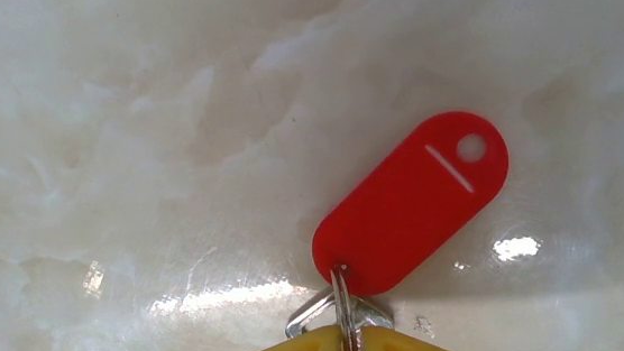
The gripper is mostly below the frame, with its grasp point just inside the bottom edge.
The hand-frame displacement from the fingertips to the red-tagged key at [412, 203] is 0.5 inches to the right, 1.1 inches up and 0.5 inches forward.
